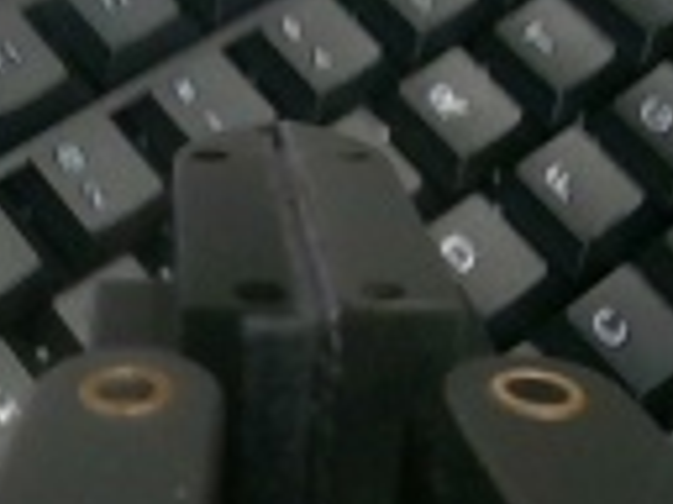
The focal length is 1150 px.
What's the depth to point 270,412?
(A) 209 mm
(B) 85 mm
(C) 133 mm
B
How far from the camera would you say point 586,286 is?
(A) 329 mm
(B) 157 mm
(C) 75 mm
B
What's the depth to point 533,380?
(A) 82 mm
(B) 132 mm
A
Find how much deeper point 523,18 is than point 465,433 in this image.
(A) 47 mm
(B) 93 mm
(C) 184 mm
B
